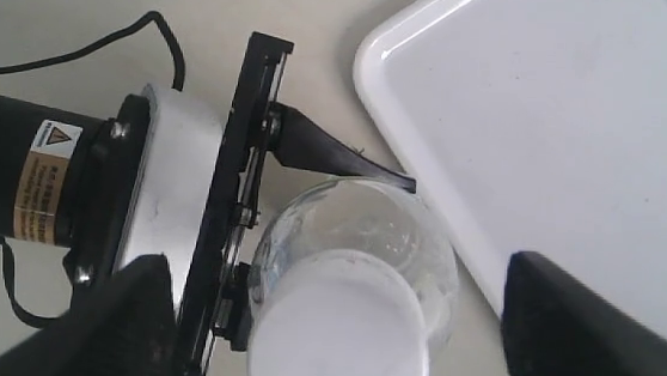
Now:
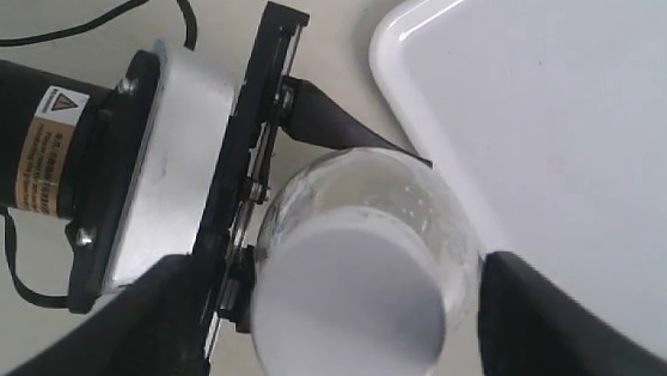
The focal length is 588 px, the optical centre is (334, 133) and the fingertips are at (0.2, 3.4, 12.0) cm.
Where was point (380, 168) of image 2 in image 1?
[365, 202]
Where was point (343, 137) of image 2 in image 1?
[330, 160]
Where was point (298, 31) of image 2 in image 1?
[283, 59]
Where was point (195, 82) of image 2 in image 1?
[184, 124]
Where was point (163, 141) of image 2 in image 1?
[155, 183]
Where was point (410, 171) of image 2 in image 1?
[394, 204]
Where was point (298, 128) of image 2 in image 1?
[285, 154]
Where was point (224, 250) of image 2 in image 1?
[217, 272]
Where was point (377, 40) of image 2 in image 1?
[359, 58]
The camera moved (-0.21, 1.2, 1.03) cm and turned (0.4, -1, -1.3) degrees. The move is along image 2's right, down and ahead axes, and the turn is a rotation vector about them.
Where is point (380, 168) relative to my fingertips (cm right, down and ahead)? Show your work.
Same point in image 1: (365, 202)
Lens distortion: small
With the camera's turn undone = (365, 202) rotated by (-0.4, 1, 1.3) degrees = (374, 207)
Shift in y = 207 - 168 = 39 px
Pixels from centre = 207 - 133 = 74 px
Depth = (focal length * move down - pixels from centre * move ahead) / shift = (588 * 1.2 - 74 * 1.03) / 39 = (705.6 - 76.22) / 39 = 629.38 / 39 = 16.1 cm
Right of the camera = (x - centre x) * depth / focal length = (380 - 334) * 16.1 / 588 = 1.3 cm
Down from the camera = (y - centre y) * depth / focal length = (168 - 133) * 16.1 / 588 = 1.0 cm
From the fingertips = (right, down, depth) - fingertips = (1.3, 1.0, 16.1) - (0.2, 3.4, 12.0) = (1.1, -2.4, 4.1) cm
Is that point where the fingertips would close? no
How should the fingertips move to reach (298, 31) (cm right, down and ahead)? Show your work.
Same point in image 1: (283, 59)
Lens distortion: small
With the camera's turn undone = (283, 59) rotated by (-0.4, 1, 1.3) degrees = (295, 62)
Shift in y = 62 - 31 = 31 px
Pixels from centre = 62 - 133 = -71 px
Depth = (focal length * move down - pixels from centre * move ahead) / shift = (588 * 1.2 - (-71) * 1.03) / 31 = (705.6 - (-73.13)) / 31 = 778.73 / 31 = 25.1 cm
Right of the camera = (x - centre x) * depth / focal length = (298 - 334) * 25.1 / 588 = -1.5 cm
Down from the camera = (y - centre y) * depth / focal length = (31 - 133) * 25.1 / 588 = -4.4 cm
From the fingertips = (right, down, depth) - fingertips = (-1.5, -4.4, 25.1) - (0.2, 3.4, 12.0) = (-1.7, -7.8, 13.1) cm
Is that point where the fingertips would close? no
